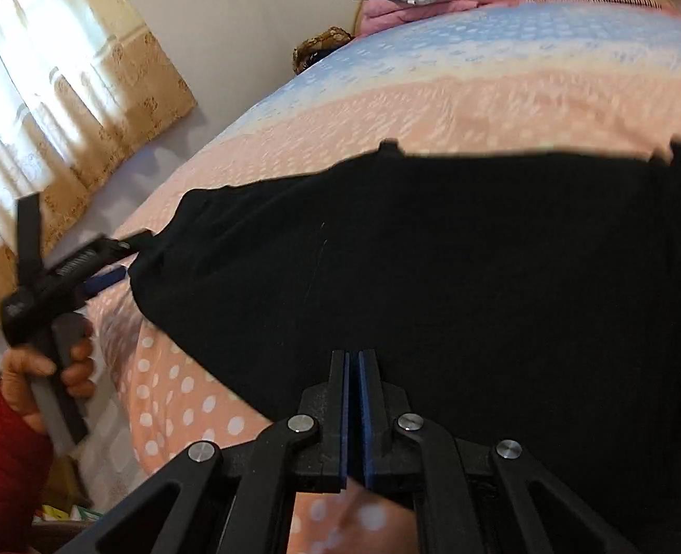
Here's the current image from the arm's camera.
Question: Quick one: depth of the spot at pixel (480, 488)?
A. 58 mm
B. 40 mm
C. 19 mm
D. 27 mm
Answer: A.

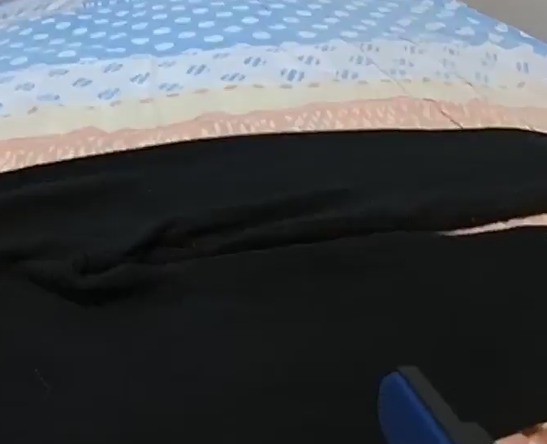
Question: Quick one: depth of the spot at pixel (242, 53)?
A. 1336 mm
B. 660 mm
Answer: B.

